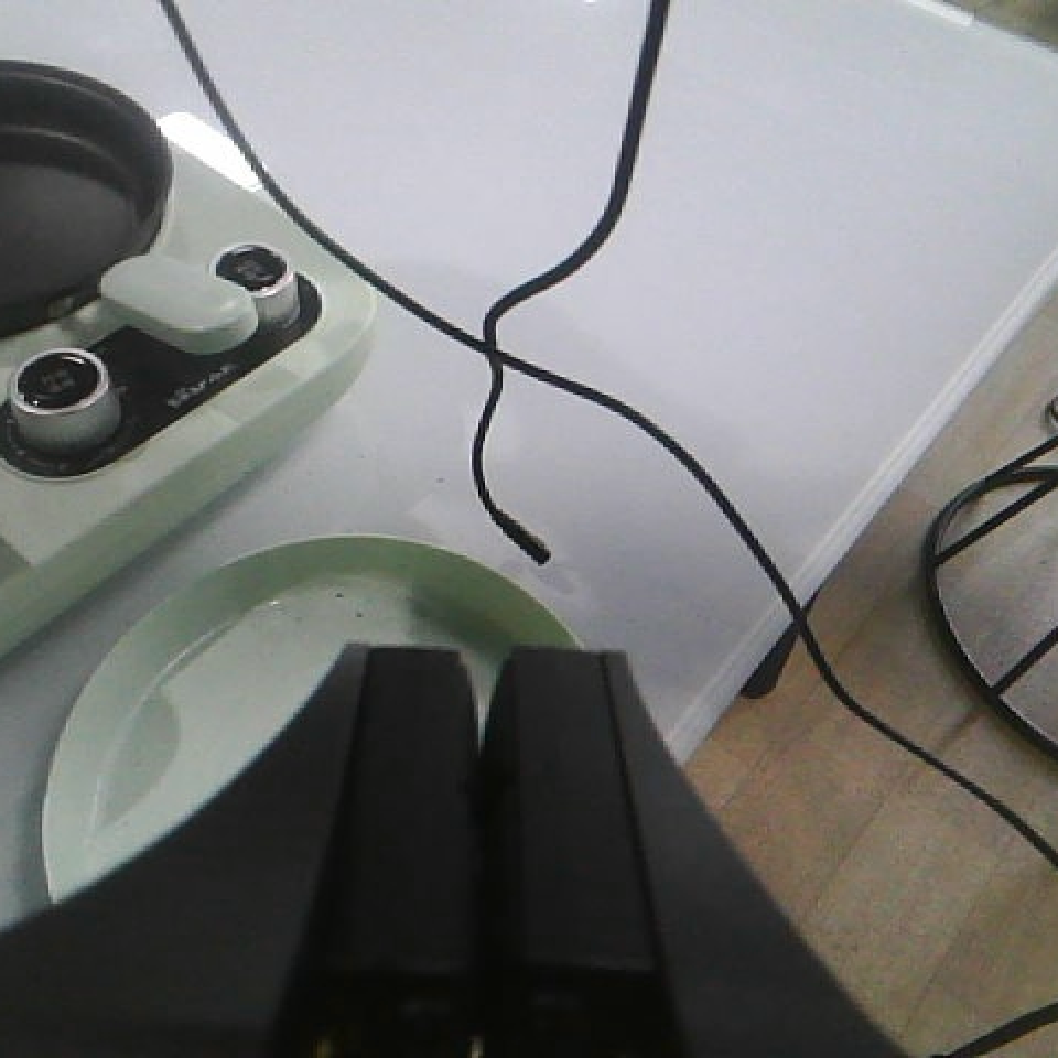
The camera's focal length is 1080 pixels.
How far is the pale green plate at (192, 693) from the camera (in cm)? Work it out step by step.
Actual size: about 16.3 cm
Opposite edges: (50, 773), (494, 573)
Size in pixels = sqrt((494 - 50)^2 + (773 - 573)^2) = 487 px
Distance from the camera = focal length * actual size / size in pixels = 1080 * 16.3 / 487 = 36.1 cm
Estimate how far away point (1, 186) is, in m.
0.471
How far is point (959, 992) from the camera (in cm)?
111.2
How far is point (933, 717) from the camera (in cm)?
131.5
